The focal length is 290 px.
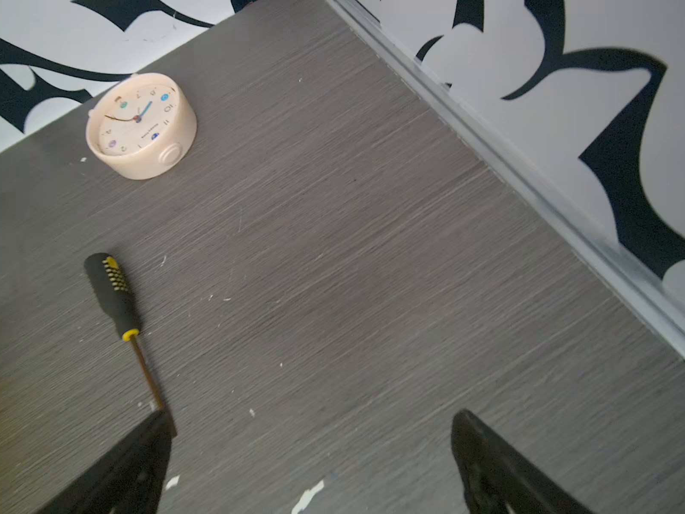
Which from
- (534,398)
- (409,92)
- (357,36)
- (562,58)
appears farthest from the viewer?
(357,36)

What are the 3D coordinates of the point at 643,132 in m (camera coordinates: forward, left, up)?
(0.224, -0.215, 0.083)

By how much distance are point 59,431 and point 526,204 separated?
47.7cm

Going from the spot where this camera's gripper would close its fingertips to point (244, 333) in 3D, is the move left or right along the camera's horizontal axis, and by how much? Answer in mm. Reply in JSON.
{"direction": "left", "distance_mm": 83}

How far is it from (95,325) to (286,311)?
21.1 cm

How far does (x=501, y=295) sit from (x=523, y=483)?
20.3 cm

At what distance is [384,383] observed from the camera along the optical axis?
0.232 m

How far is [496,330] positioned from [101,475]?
9.80 inches

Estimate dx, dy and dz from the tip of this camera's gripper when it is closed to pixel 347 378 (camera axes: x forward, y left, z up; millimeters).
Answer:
(142, -12, -43)

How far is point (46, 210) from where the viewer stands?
349 mm

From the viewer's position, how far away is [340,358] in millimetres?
242

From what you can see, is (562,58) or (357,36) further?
(357,36)

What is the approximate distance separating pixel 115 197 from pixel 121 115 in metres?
0.095

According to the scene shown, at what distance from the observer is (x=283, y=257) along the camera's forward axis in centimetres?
28.2

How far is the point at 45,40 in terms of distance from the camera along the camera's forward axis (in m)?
0.349

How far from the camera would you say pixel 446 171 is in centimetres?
29.6

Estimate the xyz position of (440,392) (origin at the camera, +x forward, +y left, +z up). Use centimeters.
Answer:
(22.7, -7.4, -9.7)

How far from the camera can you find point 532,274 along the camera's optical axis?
0.251m

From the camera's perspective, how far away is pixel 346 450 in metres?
0.219

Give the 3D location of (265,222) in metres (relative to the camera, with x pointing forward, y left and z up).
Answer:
(0.299, 0.083, 0.034)

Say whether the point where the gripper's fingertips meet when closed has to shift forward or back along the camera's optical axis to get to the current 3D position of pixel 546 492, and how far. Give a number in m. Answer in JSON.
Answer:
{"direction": "back", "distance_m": 0.031}

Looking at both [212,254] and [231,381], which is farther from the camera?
[212,254]

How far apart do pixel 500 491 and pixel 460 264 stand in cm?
20.1

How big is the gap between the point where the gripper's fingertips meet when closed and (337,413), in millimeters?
149

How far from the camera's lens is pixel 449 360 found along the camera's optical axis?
23.3cm

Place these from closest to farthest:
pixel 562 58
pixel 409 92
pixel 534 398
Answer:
pixel 534 398 → pixel 562 58 → pixel 409 92
